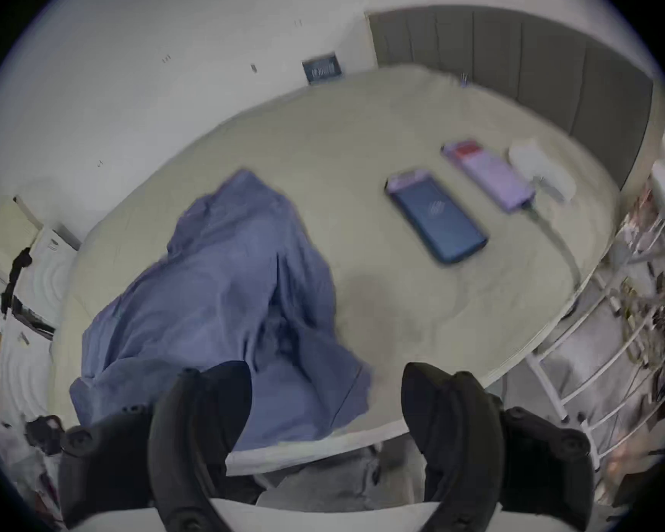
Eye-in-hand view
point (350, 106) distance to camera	46.6 cm.
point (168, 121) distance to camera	69.7 cm.
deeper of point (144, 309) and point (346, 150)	Point (346, 150).
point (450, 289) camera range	20.4 cm.
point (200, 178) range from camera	47.3 cm.
